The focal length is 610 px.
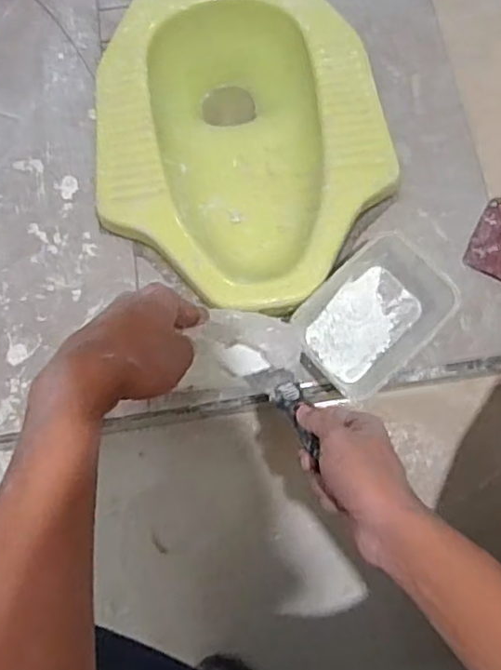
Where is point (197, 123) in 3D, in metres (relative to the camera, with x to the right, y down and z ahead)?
(-0.073, -0.291, 0.808)

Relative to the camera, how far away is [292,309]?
2.250 ft

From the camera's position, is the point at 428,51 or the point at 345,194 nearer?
the point at 345,194

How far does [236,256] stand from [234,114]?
273mm

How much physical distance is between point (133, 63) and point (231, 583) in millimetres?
639

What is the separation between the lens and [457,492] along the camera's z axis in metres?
0.77

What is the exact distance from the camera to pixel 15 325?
28.77 inches

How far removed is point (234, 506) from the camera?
30.68 inches

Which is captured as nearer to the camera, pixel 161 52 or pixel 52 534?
pixel 52 534

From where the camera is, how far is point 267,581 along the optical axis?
2.534ft

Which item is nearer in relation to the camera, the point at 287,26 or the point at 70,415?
the point at 70,415

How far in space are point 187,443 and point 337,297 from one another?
26.2cm

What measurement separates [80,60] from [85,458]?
0.64m

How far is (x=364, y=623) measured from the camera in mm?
780

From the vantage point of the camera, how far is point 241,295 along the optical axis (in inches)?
26.95

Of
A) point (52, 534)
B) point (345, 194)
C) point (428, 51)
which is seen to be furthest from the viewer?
point (428, 51)

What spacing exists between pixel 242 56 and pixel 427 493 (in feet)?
1.97

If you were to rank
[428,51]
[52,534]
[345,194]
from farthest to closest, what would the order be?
[428,51] > [345,194] > [52,534]

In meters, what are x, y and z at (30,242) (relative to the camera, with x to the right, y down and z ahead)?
(-0.270, -0.115, 0.744)

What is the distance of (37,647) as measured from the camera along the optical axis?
309 millimetres

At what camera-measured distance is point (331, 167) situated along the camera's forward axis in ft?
2.35

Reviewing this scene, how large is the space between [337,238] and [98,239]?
0.29 metres

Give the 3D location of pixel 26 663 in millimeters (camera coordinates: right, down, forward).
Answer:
(-101, 144, 304)
